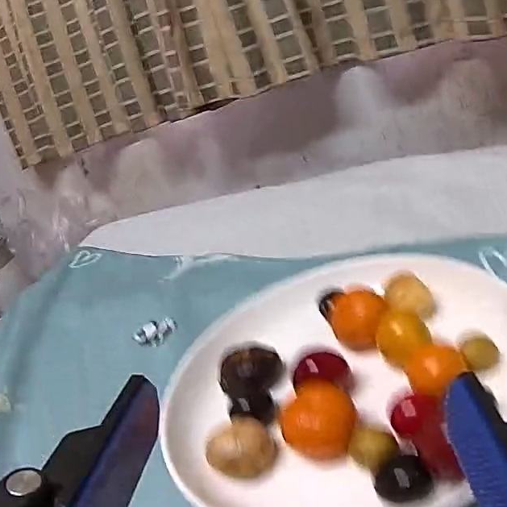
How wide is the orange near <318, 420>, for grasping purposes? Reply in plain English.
About 0.044m.
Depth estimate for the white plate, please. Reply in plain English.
About 0.261m.
